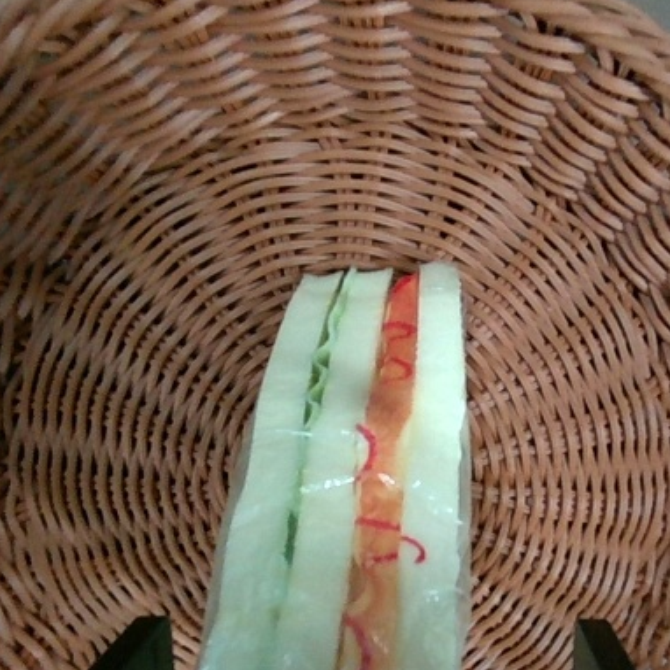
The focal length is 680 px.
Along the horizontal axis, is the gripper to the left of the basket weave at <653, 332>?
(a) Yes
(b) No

(a)

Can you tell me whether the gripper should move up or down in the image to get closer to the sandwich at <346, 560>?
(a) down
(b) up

(b)

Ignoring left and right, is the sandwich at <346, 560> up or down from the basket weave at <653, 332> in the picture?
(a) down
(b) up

(a)

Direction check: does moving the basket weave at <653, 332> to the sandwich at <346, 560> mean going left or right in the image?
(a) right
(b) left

(b)

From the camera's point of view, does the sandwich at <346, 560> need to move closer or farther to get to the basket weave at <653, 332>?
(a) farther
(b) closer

(a)

